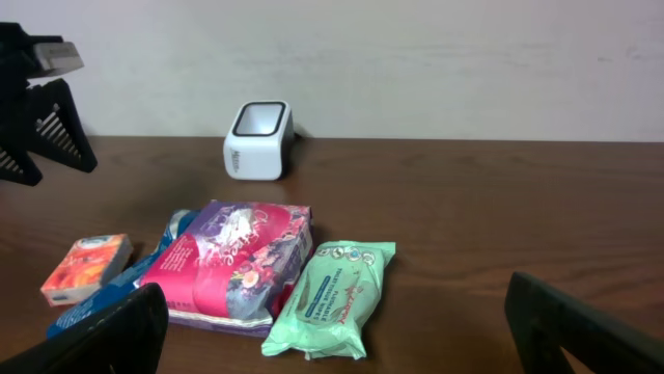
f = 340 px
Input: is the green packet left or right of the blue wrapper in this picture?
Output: Right
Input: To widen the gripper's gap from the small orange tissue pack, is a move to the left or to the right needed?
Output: Right
